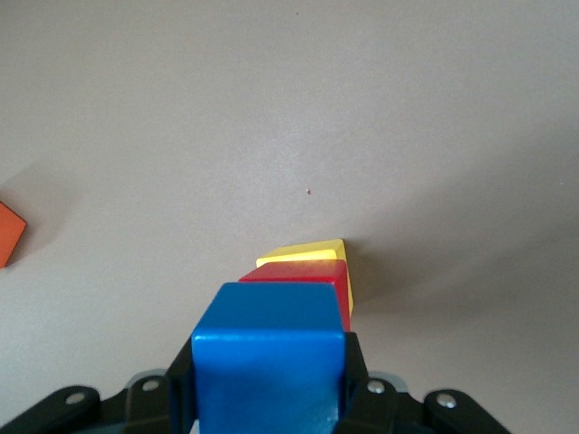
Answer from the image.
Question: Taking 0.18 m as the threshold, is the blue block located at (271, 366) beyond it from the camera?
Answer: No

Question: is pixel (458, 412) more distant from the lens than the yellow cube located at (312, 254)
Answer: No

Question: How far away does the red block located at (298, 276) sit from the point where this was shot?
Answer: 0.194 m, roughly.

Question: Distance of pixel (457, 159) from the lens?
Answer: It's roughly 0.252 m from the lens.

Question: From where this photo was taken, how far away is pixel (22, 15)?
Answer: Somewhere near 0.325 m.

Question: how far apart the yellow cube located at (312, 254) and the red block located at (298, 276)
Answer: About 0.043 m apart.

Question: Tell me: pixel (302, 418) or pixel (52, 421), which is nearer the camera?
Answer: Pixel (52, 421).

